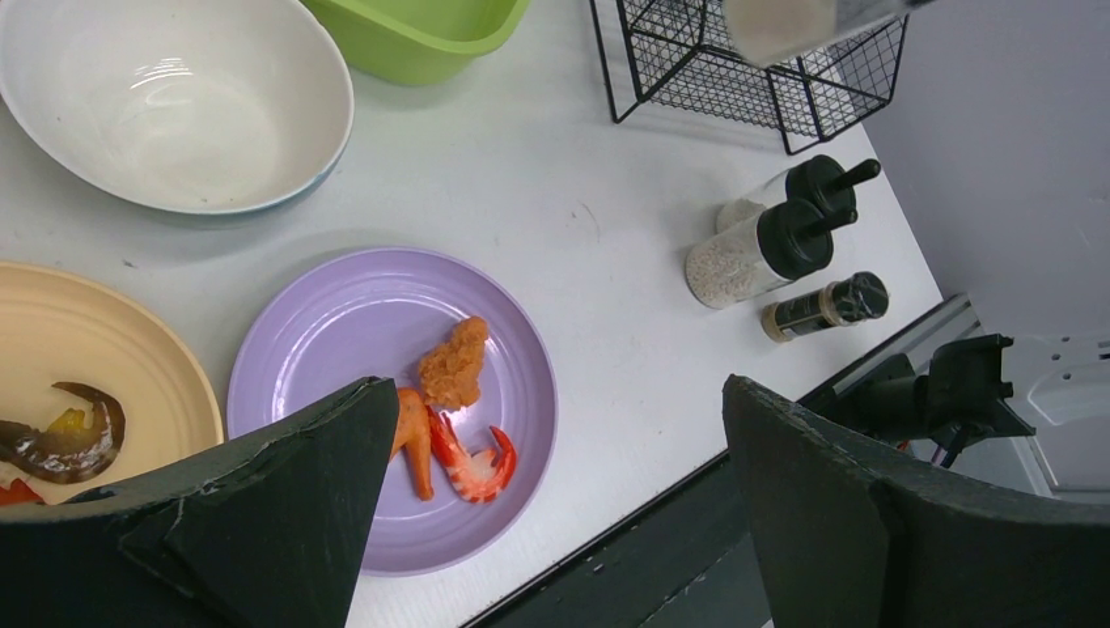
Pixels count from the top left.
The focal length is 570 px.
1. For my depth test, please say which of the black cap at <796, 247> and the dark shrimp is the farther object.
black cap
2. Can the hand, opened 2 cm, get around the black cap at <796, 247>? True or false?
False.
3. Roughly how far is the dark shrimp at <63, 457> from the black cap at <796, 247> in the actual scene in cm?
46.2
